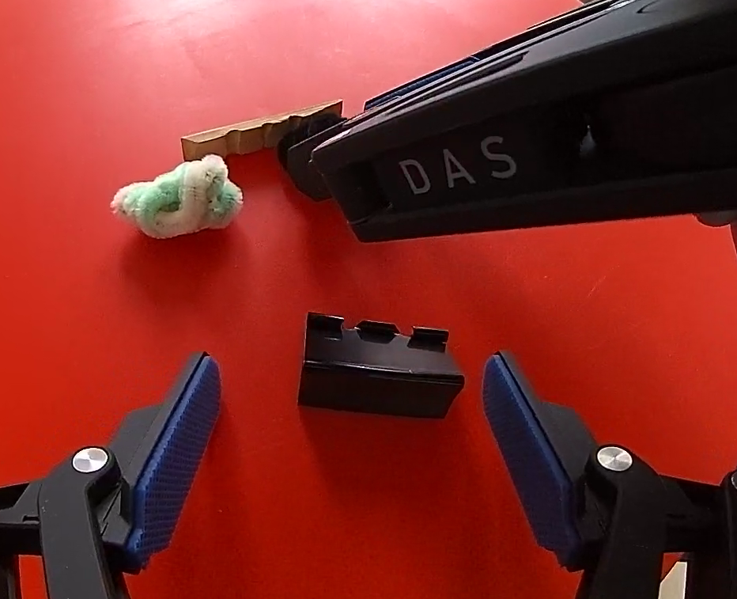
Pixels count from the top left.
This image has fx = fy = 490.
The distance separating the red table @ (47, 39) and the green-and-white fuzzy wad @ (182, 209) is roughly 6.2 inches.
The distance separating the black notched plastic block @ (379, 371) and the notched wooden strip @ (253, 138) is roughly 3.8 inches.
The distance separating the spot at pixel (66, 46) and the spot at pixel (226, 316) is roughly 6.7 inches.
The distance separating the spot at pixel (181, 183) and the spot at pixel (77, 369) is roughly 2.5 inches.
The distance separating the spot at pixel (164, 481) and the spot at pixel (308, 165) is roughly 4.1 inches.
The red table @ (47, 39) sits 7.1 inches from the camera.
